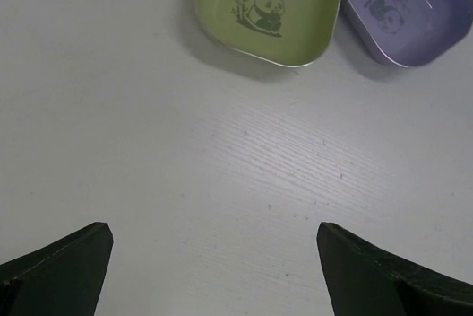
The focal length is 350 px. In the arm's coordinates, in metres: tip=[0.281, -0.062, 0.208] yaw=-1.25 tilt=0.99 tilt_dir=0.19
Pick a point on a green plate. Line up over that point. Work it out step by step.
Green plate: at (276, 16)
Going straight down, the gripper lands at: (180, 226)
Error right in the picture ≈ 0.099 m
Error up in the picture ≈ 0.222 m
Picture right, in the arm's axes = (cos(yaw), sin(yaw)) = (cos(-1.25), sin(-1.25)) = (0.315, -0.949)
Picture up, in the arm's axes = (-sin(yaw), cos(yaw)) = (0.949, 0.315)
Move = error right × picture right + error up × picture up = 0.099 × (0.315, -0.949) + 0.222 × (0.949, 0.315) = (0.242, -0.024) m
New position = tip + move = (0.281, -0.062) + (0.242, -0.024) = (0.523, -0.086) m
Length of the move = √(0.242² + (-0.024)²) = 0.243 m
Already lined up (within 0.02 m)? 0.243 ≥ 0.02, so no
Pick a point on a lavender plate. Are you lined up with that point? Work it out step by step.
Lavender plate: at (409, 16)
Going straight down, the gripper lands at: (180, 226)
Error right in the picture ≈ 0.264 m
Error up in the picture ≈ 0.242 m
Picture right, in the arm's axes = (cos(yaw), sin(yaw)) = (cos(-1.25), sin(-1.25)) = (0.315, -0.949)
Picture up, in the arm's axes = (-sin(yaw), cos(yaw)) = (0.949, 0.315)
Move = error right × picture right + error up × picture up = 0.264 × (0.315, -0.949) + 0.242 × (0.949, 0.315) = (0.313, -0.174) m
New position = tip + move = (0.281, -0.062) + (0.313, -0.174) = (0.594, -0.236) m
Length of the move = √(0.313² + (-0.174)²) = 0.358 m
Lined up (within 0.02 m)? 0.358 ≥ 0.02, so no
